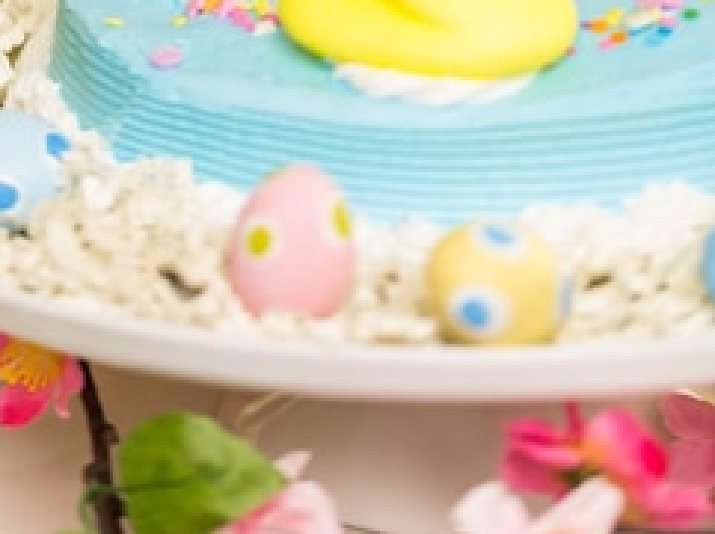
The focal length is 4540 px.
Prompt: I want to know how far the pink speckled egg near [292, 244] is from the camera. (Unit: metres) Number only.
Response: 0.839

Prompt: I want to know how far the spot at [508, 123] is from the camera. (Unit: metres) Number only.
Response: 0.862

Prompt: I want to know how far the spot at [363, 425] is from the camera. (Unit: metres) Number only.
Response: 0.962

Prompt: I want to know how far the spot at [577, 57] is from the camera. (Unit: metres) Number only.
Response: 0.876

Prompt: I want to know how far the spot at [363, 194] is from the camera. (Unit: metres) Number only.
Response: 0.865

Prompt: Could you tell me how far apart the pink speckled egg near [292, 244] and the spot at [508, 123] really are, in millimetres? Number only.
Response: 52

